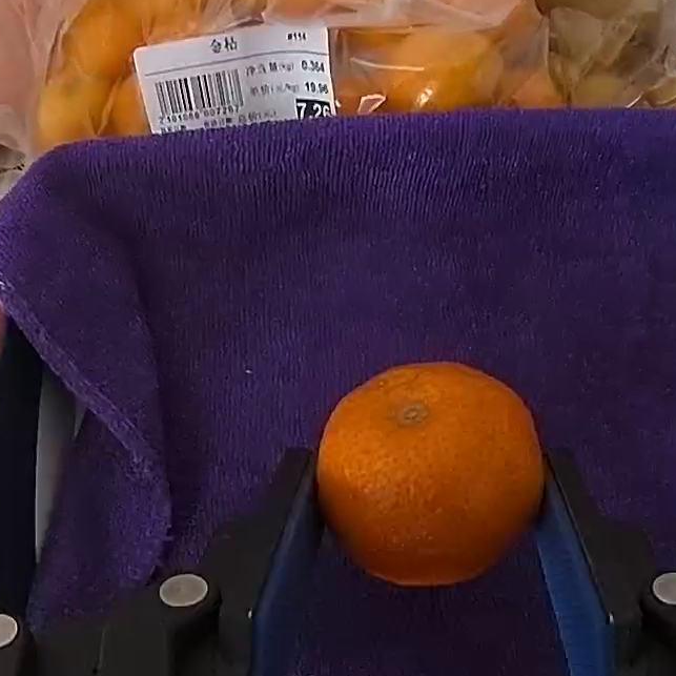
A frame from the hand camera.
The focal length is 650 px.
> Distance of the orange at (428, 463) from the lens? A rough figure will do. Tell me briefly.
The distance from the camera to the orange at (428, 463) is 4 inches.
> Is the breadth of the orange at (428, 463) smaller than 2 inches?
Yes.
